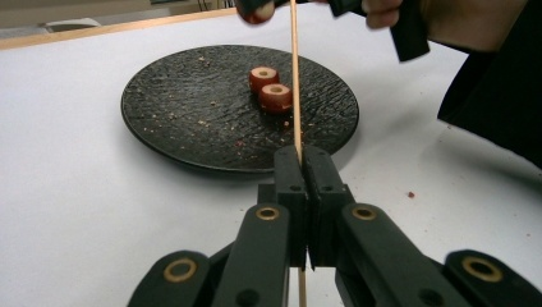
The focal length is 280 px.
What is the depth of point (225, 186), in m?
0.20
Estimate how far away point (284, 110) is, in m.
0.25
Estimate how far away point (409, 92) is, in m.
0.33
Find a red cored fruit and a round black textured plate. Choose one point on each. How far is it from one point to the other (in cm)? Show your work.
Red cored fruit: at (275, 97), depth: about 24.5 cm
Round black textured plate: at (192, 114), depth: about 24.1 cm
Offset in the image plane: about 7.4 cm
Depth offset = 24.5 - 24.1 = 0.4 cm
Distance = sqrt(offset in the image plane^2 + depth offset^2) = sqrt(7.4^2 + 0.4^2) = 7.4 cm
